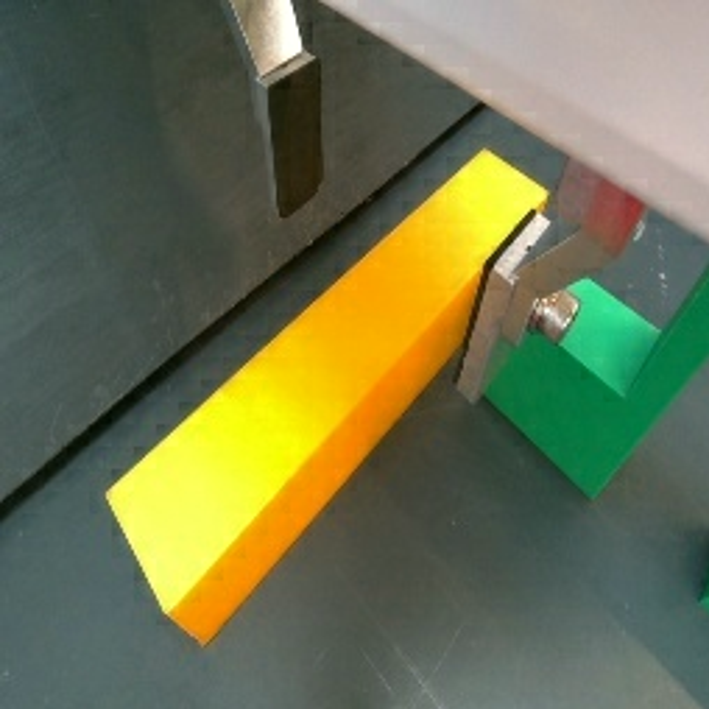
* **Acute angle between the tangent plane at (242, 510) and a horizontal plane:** 0 deg
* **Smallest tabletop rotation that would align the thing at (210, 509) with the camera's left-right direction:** 44 deg
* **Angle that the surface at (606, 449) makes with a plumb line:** 2 deg
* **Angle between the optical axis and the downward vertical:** 37 deg
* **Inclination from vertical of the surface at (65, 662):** 90 deg
